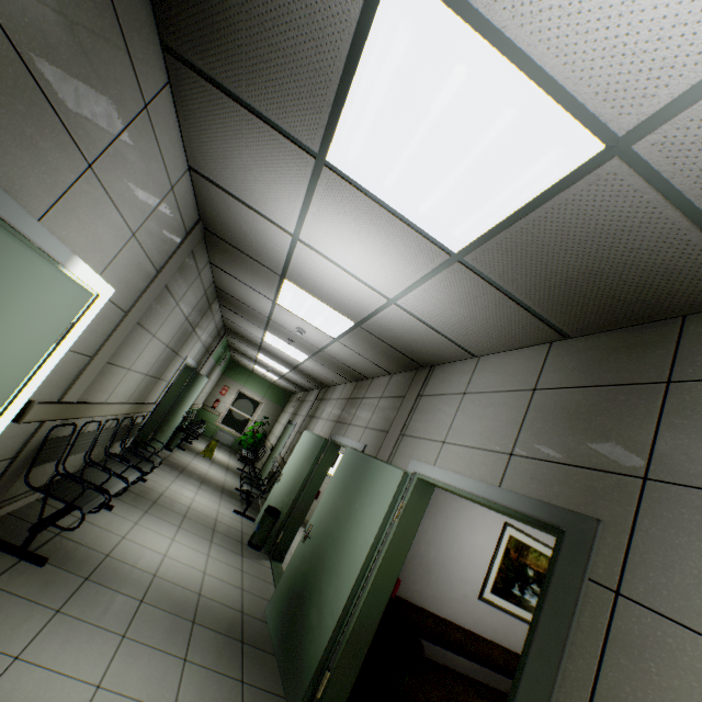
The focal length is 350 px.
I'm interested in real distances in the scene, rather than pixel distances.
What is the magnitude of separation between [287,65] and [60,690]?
3.58 meters

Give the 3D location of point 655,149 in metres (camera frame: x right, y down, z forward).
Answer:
(1.05, -0.70, 1.21)

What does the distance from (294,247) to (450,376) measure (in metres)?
2.00

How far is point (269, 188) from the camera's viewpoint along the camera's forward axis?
8.28 ft

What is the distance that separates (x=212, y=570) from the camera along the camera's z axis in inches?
169

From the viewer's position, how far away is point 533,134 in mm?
1359

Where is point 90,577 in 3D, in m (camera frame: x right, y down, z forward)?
(-2.27, 1.98, 3.06)

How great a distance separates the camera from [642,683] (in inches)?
47.8

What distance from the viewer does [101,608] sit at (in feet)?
9.17

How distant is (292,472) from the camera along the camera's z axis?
6695mm

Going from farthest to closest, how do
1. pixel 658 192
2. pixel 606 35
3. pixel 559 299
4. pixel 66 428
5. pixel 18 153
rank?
pixel 66 428, pixel 559 299, pixel 18 153, pixel 658 192, pixel 606 35

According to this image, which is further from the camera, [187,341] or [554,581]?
[187,341]

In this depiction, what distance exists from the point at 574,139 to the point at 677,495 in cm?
145

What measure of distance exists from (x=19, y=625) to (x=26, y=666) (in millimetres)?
340

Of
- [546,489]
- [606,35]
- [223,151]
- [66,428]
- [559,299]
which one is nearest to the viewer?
[606,35]

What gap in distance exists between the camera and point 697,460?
142 centimetres

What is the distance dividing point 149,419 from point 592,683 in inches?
332

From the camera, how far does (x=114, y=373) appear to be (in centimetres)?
387

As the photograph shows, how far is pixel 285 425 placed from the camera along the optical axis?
40.1 ft

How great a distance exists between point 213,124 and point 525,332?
2.53 meters

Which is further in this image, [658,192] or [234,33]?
[234,33]

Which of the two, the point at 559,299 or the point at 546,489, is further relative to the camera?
the point at 559,299

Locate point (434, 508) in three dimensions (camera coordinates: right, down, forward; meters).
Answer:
(0.94, 1.77, 3.95)
